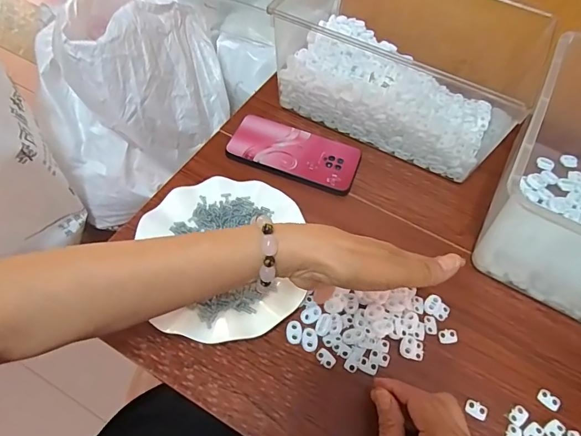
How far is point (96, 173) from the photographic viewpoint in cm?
79.6

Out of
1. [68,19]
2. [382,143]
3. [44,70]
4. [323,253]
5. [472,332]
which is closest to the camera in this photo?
[323,253]

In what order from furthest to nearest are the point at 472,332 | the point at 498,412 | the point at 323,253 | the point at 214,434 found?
1. the point at 214,434
2. the point at 472,332
3. the point at 498,412
4. the point at 323,253

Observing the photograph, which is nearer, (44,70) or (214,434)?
(214,434)

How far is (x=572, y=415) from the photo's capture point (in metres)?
0.382

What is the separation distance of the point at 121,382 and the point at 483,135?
0.757m

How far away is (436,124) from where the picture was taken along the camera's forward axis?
0.504 metres

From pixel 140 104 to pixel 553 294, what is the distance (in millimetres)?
657

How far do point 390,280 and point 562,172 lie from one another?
0.403 m

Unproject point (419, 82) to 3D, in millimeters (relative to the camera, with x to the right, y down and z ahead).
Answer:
(182, -191, 576)

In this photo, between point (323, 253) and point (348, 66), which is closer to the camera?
point (323, 253)

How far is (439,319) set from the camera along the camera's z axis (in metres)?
0.423

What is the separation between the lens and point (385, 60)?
1.915ft

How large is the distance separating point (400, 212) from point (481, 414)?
23.2cm

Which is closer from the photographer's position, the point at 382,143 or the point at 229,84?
the point at 382,143

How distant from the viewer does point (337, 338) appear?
0.401 meters

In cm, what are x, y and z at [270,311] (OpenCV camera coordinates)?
(-1.9, 9.2, 39.9)

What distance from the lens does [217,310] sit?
40.2cm

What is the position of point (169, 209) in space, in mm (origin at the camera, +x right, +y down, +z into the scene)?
(-133, -9, 449)

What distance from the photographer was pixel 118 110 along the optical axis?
68.8cm

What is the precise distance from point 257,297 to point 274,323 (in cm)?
3.9

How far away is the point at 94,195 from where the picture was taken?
818 mm

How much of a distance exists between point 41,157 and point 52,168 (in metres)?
0.034
